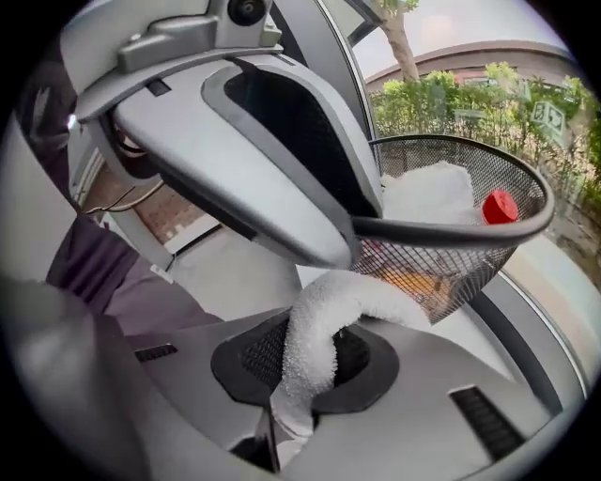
Operator: The point at column 363, row 130 — depth in cm? Just the number.
Robot: 31.1
Operator: camera to the point at column 366, row 111 distance pls
(Unit: cm) Just the number.
Robot: 28.2
Operator: The point at column 366, row 111 and the point at column 363, row 130: distance in cm? Just the number.
Robot: 5.3
